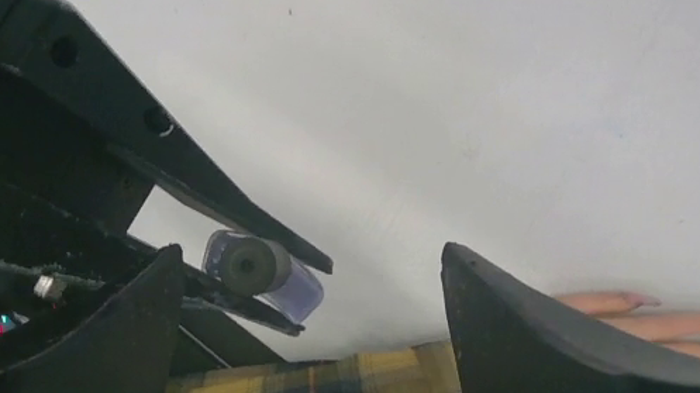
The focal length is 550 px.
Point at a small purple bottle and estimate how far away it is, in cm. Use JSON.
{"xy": [251, 265], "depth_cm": 16.5}
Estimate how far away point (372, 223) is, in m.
0.469
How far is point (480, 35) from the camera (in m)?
0.483
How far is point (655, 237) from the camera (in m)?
0.407
